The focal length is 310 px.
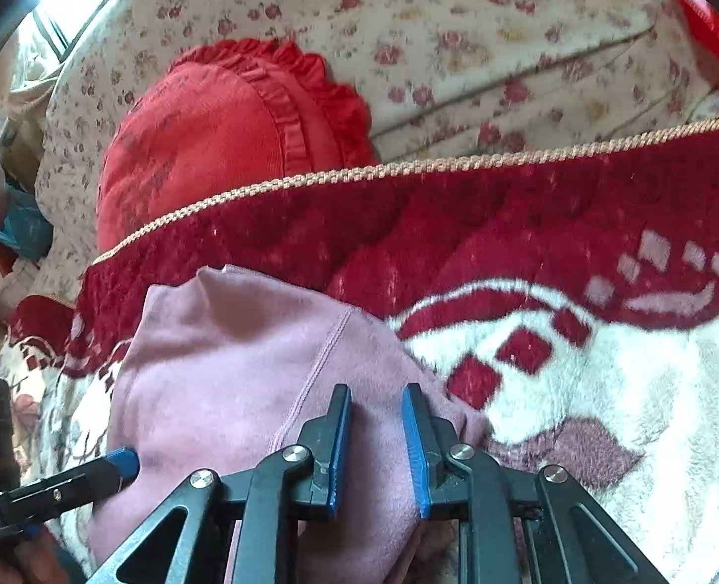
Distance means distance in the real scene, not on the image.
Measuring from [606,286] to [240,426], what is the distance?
0.20 meters

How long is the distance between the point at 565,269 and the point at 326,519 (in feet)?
0.54

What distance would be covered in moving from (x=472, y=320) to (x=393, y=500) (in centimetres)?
9.3

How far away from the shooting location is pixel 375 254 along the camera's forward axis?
18.7 centimetres

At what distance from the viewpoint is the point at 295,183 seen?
19.6cm

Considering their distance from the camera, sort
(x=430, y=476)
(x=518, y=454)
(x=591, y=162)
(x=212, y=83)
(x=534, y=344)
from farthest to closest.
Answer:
(x=212, y=83), (x=591, y=162), (x=534, y=344), (x=518, y=454), (x=430, y=476)

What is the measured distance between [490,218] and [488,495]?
16.2 cm

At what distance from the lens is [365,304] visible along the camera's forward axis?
0.569 feet

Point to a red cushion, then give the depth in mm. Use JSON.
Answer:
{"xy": [211, 130], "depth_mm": 204}

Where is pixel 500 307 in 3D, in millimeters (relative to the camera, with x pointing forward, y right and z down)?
(141, 70, 7)

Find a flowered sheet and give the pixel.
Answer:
(469, 40)

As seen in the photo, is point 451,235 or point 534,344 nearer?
point 534,344

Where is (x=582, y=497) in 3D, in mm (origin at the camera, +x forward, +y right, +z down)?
(48, 56, 50)

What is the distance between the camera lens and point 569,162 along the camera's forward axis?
15.9 cm

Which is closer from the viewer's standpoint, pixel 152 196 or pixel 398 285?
pixel 398 285

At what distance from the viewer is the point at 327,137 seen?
0.719 ft

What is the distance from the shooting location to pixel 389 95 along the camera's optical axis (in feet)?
0.79

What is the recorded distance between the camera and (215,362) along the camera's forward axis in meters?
0.15

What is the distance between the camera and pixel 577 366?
10.8 cm
